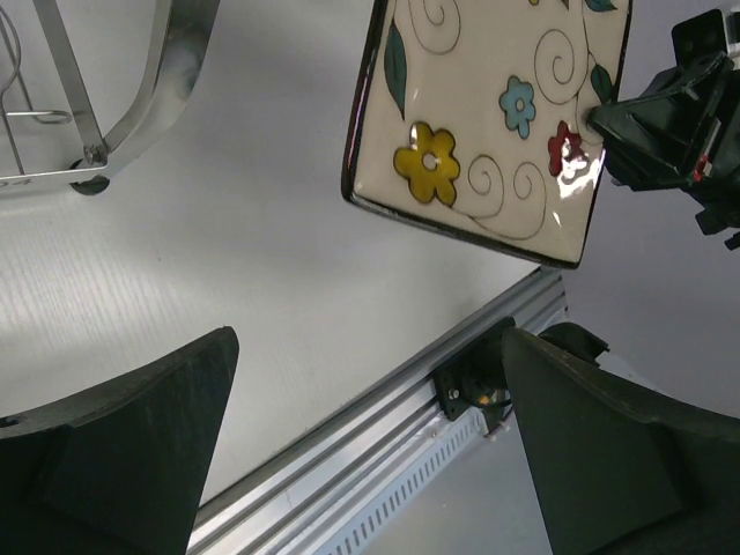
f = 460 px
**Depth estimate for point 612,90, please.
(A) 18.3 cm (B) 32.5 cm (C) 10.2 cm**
B

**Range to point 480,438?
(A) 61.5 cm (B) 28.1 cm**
A

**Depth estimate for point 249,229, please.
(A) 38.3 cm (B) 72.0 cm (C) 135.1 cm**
A

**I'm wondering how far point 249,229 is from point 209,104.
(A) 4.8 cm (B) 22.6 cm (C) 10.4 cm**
C

